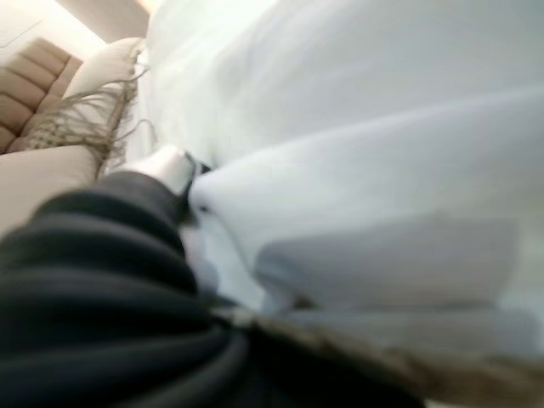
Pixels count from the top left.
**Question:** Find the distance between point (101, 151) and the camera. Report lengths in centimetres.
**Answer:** approx. 88.0 cm

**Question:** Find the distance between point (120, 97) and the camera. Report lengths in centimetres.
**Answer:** approx. 106.6 cm

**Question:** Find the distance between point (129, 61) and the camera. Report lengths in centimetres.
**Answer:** approx. 132.9 cm

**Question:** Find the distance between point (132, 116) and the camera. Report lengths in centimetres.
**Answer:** approx. 94.4 cm

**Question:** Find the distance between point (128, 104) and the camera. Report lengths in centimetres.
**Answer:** approx. 106.5 cm

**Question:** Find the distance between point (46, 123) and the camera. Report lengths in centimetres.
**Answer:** approx. 95.6 cm

